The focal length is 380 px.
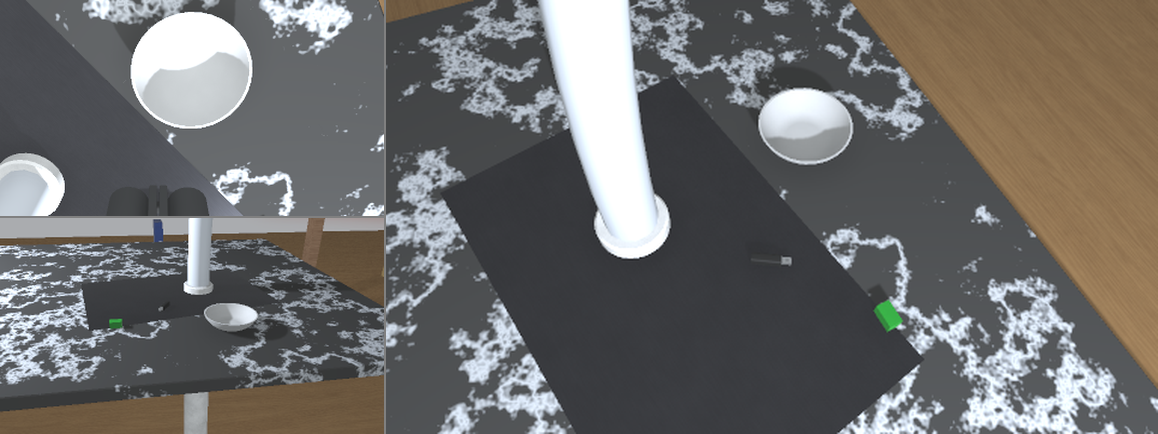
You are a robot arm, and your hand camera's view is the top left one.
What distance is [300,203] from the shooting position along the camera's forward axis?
51.5 cm

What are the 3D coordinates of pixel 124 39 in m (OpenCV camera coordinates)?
(-0.075, -0.075, 0.420)

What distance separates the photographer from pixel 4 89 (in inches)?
17.15

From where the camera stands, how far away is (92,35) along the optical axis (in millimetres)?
416

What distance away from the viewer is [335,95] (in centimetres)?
45.7

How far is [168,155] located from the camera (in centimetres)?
47.8

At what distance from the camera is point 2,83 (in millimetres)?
432

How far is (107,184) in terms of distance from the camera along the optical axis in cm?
49.1

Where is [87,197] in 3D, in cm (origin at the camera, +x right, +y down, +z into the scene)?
(-13.9, 12.0, 49.8)

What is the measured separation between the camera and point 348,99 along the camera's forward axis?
0.460 metres

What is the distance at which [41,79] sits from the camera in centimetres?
43.3
